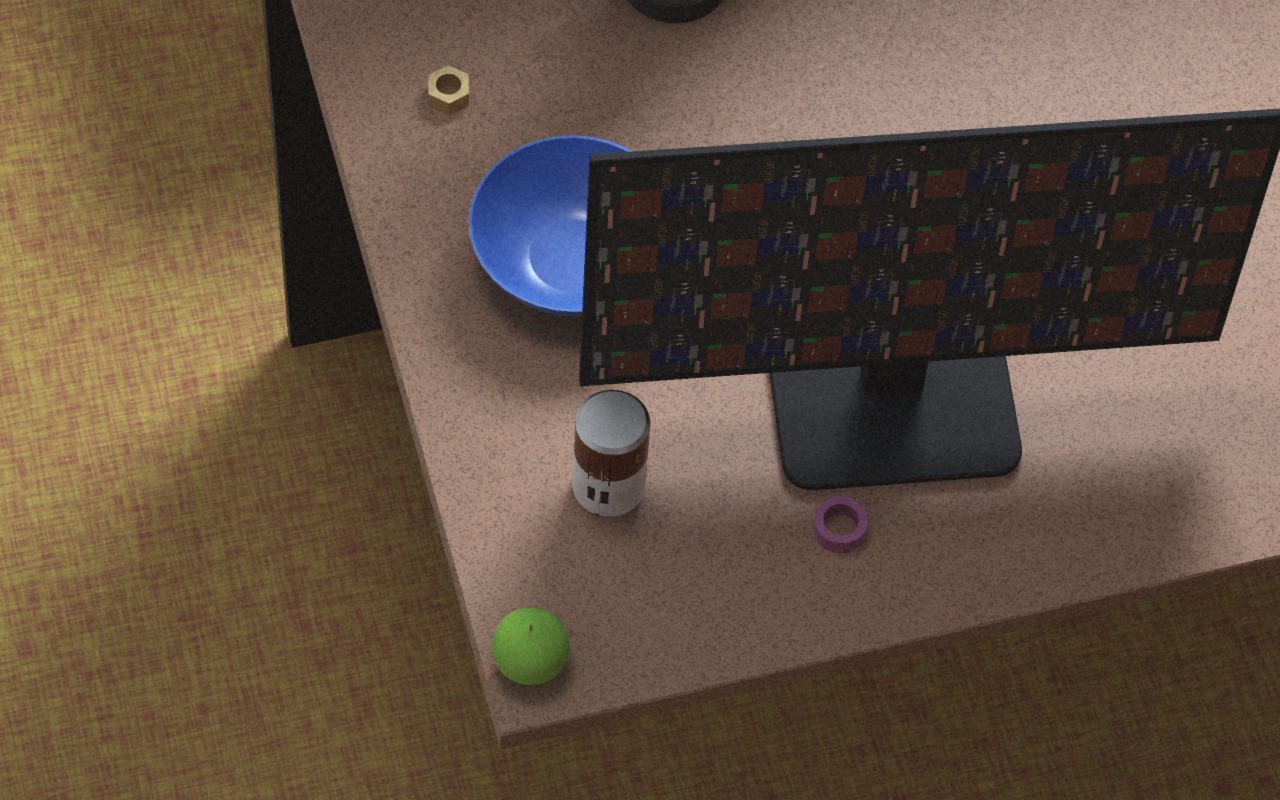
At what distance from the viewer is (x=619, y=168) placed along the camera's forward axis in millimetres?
3215

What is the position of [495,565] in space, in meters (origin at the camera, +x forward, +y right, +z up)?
(3.508, -0.129, -0.148)

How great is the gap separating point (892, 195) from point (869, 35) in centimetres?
55.5

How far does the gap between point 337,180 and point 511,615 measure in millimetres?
1018

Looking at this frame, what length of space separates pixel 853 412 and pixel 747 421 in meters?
0.097

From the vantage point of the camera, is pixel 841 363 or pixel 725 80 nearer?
pixel 841 363

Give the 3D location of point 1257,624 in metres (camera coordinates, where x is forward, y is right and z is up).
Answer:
(4.456, 0.701, -0.255)

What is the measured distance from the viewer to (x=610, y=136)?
3.747 m

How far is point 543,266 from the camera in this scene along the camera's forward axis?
3.665m

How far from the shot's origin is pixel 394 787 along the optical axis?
169.87 inches

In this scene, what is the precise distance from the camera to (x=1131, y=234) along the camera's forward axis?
133.35 inches

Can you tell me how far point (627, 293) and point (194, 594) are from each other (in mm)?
1193

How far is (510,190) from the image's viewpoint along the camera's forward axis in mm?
3674

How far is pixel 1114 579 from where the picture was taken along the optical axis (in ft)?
11.561

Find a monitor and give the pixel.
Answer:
(915, 273)

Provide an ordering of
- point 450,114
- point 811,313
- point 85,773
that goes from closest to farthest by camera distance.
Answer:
1. point 811,313
2. point 450,114
3. point 85,773

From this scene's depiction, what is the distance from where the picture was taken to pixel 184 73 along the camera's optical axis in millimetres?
4786

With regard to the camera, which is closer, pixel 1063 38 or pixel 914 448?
pixel 914 448
